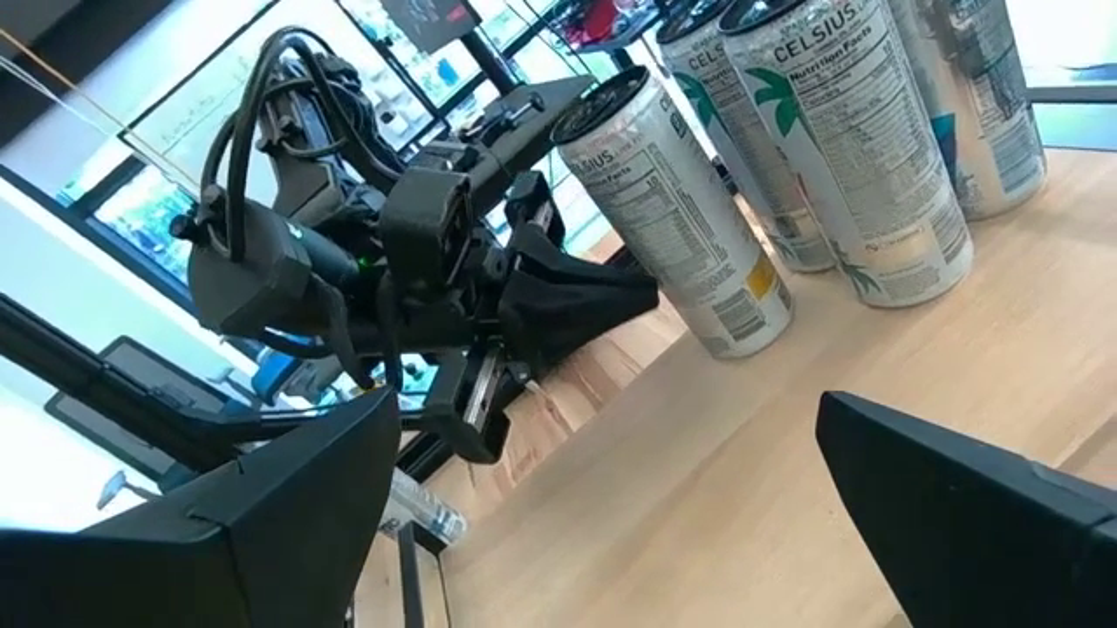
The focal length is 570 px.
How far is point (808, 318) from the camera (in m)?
0.31
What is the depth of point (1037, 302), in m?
0.23
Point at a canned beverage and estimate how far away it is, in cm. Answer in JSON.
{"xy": [688, 37], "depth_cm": 25.5}
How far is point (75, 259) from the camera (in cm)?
290.2
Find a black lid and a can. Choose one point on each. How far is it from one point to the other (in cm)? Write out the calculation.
Black lid: at (615, 93), depth ≈ 25.3 cm
Can: at (622, 136), depth ≈ 24.4 cm
Gap in the image plane ≈ 2.2 cm
Depth gap = 25.3 - 24.4 = 0.9 cm
Total distance = √(gap in the image plane² + depth gap²) = √(2.2² + 0.9²) = 2.4 cm
